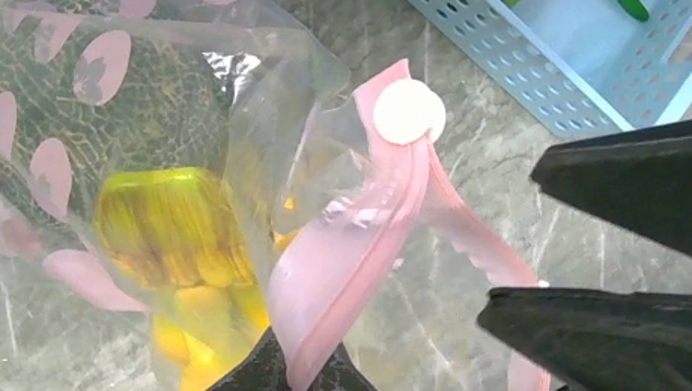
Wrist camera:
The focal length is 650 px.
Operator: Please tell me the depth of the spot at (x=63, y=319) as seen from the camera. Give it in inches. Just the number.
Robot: 14.3
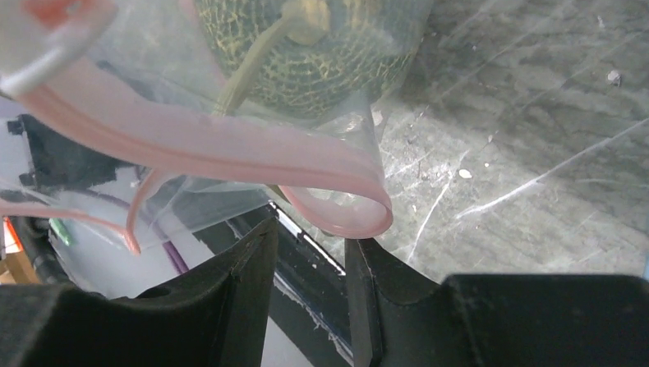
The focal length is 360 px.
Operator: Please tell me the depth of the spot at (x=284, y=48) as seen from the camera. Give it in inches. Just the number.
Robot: 6.2
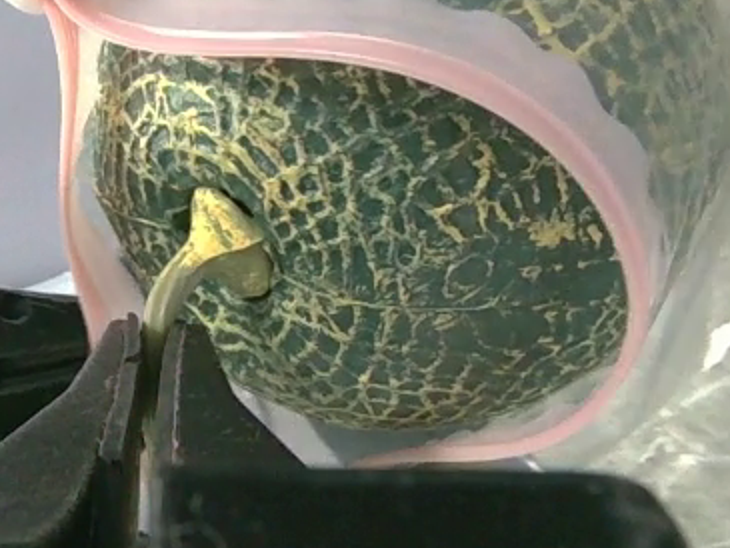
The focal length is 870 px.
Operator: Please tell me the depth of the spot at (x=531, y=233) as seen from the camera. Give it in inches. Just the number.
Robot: 5.7
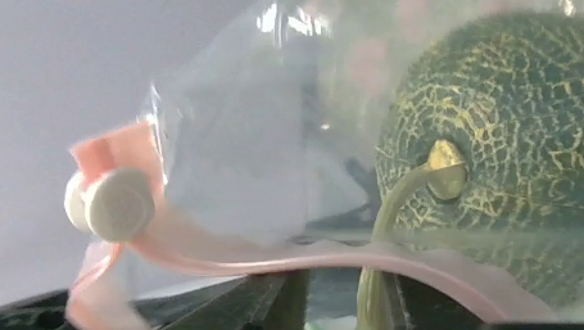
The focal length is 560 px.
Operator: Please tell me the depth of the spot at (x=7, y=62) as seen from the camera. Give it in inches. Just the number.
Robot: 24.7
